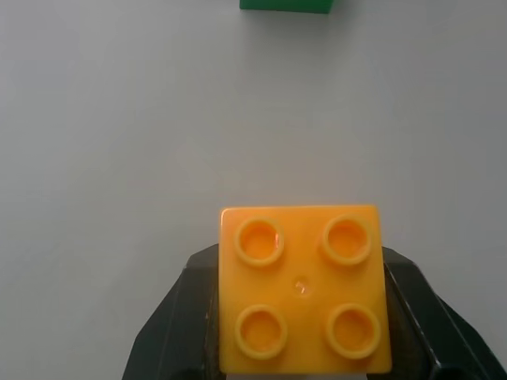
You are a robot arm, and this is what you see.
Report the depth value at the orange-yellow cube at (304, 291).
About 7.3 centimetres from the camera.
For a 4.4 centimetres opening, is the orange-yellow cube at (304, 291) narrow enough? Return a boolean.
true
